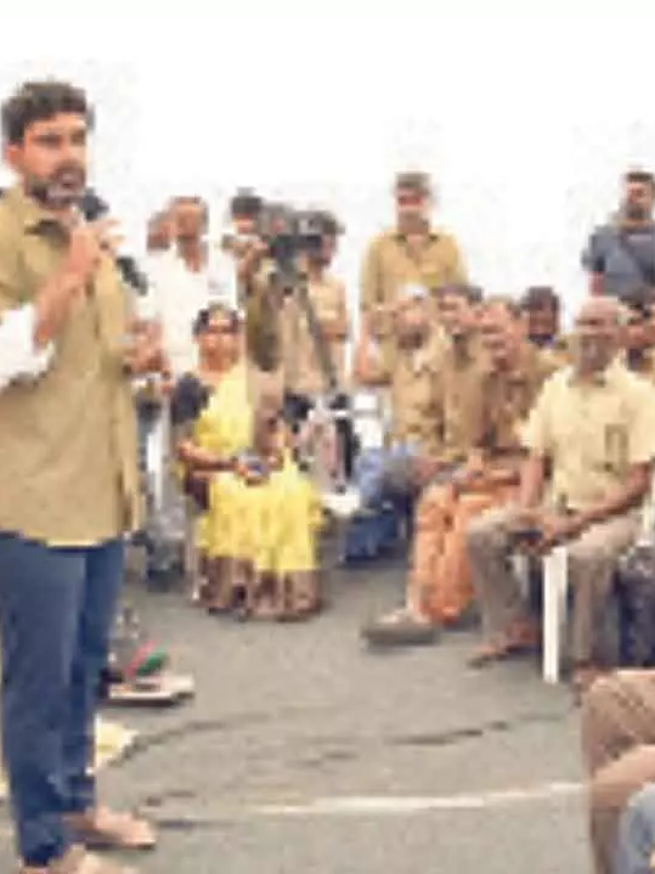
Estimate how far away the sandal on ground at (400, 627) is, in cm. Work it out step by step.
Edge pixels: (361, 633), (439, 629)
Real span ≈ 24.7 cm
Apparent span = sqrt((439 - 361)^2 + (633 - 629)^2) = 78 px
Focal length ≈ 1760 px
Depth = focal length * real span / apparent span = 1760 * 24.7 / 78 = 557.3 cm
